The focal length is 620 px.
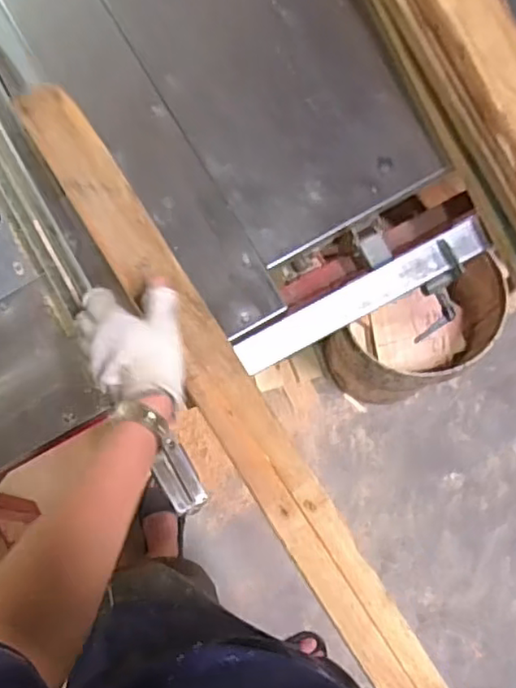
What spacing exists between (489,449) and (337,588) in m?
0.941

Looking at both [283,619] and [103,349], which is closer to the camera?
[103,349]

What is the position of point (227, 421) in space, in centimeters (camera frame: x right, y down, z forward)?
(-3.1, 7.9, 61.2)

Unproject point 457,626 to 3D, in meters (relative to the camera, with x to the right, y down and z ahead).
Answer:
(0.416, 0.595, 1.282)

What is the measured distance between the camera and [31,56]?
849mm

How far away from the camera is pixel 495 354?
145.5cm

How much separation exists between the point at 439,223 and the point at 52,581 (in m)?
0.700

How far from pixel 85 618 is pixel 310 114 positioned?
65.7 centimetres

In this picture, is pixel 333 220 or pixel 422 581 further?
pixel 422 581

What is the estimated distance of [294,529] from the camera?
57.8cm

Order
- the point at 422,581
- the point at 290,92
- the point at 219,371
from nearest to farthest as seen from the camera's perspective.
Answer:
the point at 219,371 < the point at 290,92 < the point at 422,581

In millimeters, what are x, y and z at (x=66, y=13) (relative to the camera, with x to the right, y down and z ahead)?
(-253, -411, 874)

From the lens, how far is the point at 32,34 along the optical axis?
861 mm

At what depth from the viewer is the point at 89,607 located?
41.2cm

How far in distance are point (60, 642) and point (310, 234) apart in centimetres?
56.0

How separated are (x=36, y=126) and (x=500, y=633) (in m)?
1.249

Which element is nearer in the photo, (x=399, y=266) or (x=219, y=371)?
(x=219, y=371)

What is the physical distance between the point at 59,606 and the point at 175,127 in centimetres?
62.1

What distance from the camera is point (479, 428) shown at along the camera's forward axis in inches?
55.81

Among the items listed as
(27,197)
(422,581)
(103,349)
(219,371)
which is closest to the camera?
(103,349)

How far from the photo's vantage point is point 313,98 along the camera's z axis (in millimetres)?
844

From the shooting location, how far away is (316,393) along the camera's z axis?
56.37 inches

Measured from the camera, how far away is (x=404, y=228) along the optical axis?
91.5 centimetres
